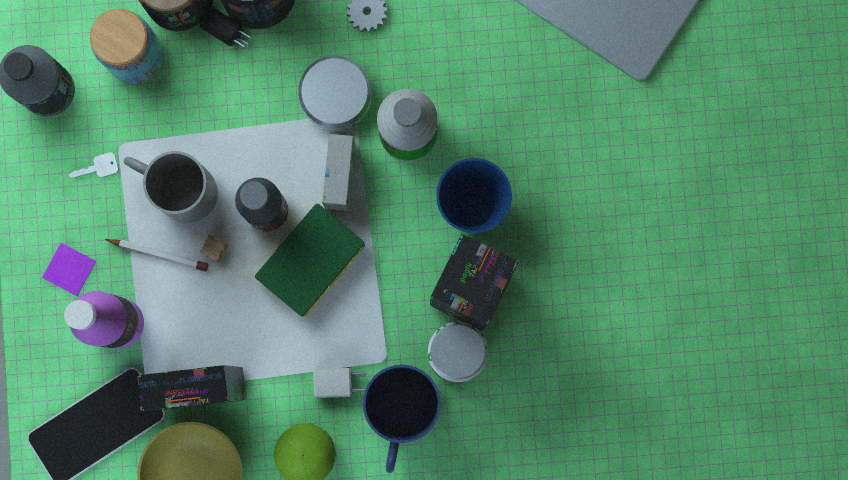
Operator: What's the depth to the plug at pixel (x=222, y=27)?
(A) 199 cm
(B) 140 cm
Robot: A
Operator: I want to know how far the sponge at pixel (x=310, y=260) is from the camera.
(A) 196 cm
(B) 136 cm
Robot: A
Operator: From this vantage point, how far off is the mug at pixel (x=177, y=185)?
(A) 199 cm
(B) 78 cm
(C) 125 cm
(D) 49 cm
Robot: A
Operator: So how far away from us is the bottle at pixel (x=407, y=125) in this picture?
(A) 393 cm
(B) 836 cm
(C) 1780 cm
(D) 184 cm
Robot: D
